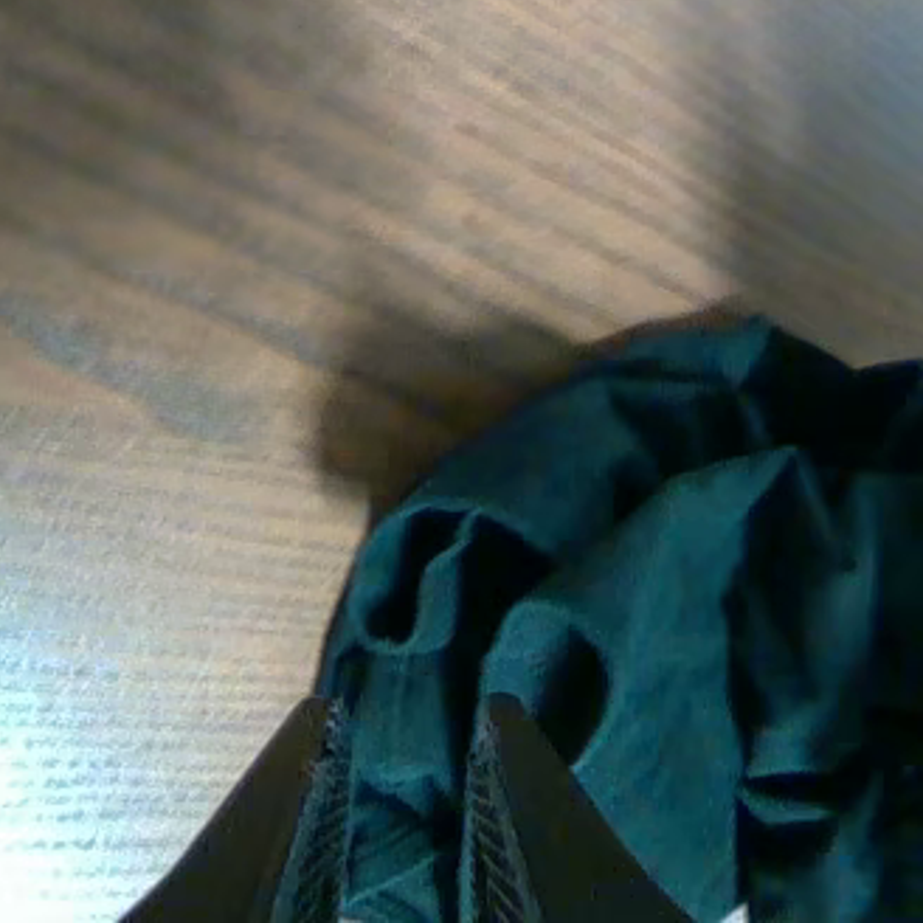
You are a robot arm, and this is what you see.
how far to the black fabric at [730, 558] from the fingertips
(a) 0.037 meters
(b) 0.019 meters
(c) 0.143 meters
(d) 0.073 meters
(c) 0.143 meters
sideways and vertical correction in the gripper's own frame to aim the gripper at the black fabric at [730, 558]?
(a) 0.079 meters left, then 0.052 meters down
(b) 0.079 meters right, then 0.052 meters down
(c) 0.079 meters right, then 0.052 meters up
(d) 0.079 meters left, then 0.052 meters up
(b) 0.079 meters right, then 0.052 meters down
